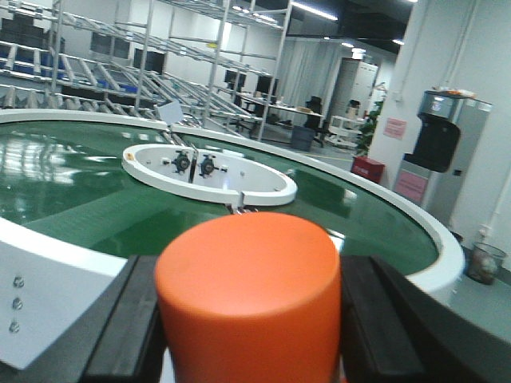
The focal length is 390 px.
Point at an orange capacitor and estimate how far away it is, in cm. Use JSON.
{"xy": [249, 282], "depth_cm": 8.8}
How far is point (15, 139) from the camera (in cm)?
130.6
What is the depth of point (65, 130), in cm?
157.8
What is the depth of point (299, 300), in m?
0.085
